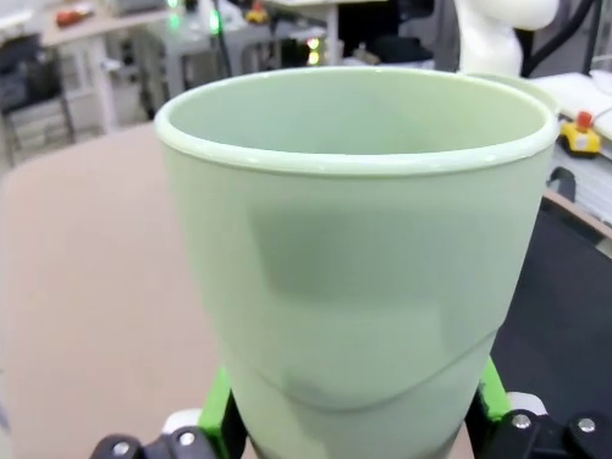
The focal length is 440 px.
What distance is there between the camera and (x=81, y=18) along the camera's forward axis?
62.52 inches

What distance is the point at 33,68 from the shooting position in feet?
7.123

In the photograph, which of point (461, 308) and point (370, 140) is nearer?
point (461, 308)

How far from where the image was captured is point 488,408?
10.3 centimetres

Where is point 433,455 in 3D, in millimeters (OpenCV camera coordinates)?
(32, 58, 100)

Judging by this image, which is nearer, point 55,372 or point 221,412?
point 221,412

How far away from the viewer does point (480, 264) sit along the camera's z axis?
65mm

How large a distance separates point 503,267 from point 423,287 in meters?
0.018

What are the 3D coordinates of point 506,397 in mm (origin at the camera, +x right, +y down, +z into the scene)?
(53, 45, 106)

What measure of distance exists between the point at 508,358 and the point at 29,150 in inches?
116.99

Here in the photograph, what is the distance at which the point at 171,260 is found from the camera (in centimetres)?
38.9

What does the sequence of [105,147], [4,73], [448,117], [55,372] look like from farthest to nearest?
1. [4,73]
2. [105,147]
3. [55,372]
4. [448,117]

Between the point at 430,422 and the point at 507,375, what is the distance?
238mm

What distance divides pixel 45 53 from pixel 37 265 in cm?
250.0

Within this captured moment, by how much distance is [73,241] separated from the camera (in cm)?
41.0

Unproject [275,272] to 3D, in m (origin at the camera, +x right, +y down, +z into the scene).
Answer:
(-0.004, 0.006, 0.065)

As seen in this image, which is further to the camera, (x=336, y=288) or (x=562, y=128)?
(x=562, y=128)

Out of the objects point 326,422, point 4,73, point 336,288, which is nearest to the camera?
point 336,288

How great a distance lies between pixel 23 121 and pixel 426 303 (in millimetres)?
3651

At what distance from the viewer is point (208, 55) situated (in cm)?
217.2

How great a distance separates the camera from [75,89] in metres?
3.151

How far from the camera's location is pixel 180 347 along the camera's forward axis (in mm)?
312

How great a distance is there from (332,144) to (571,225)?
1.334 feet
